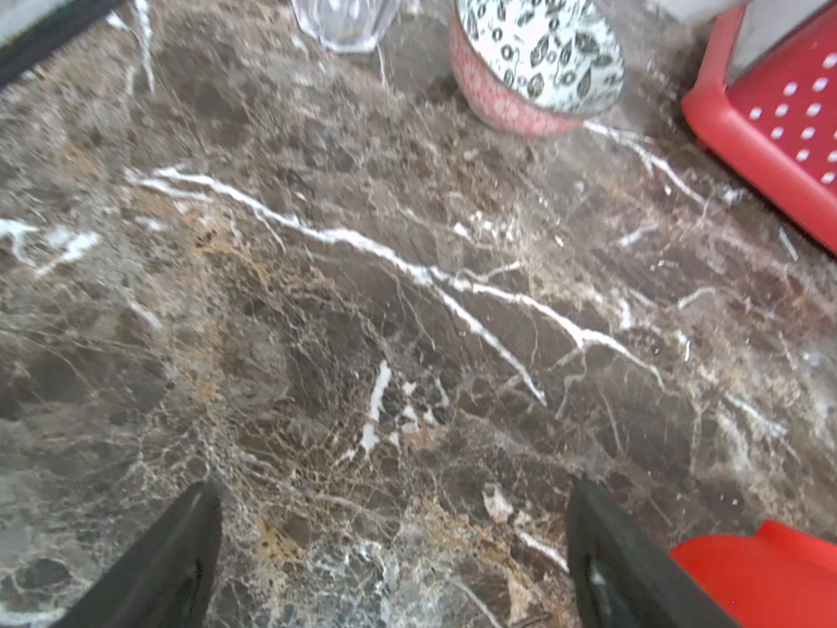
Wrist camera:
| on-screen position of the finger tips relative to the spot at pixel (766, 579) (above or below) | above |
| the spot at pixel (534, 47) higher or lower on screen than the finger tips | higher |
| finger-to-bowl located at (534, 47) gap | 0.308 m |
